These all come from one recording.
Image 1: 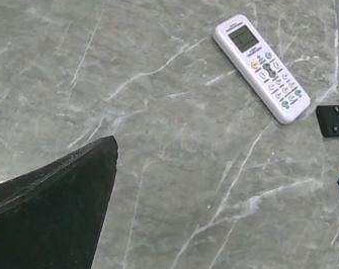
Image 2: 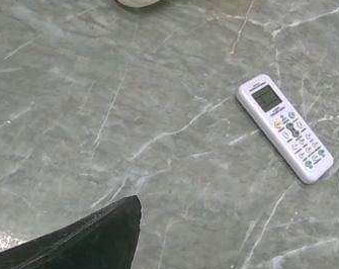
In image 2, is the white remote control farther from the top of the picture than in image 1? Yes.
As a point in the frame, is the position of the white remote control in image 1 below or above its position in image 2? Above.
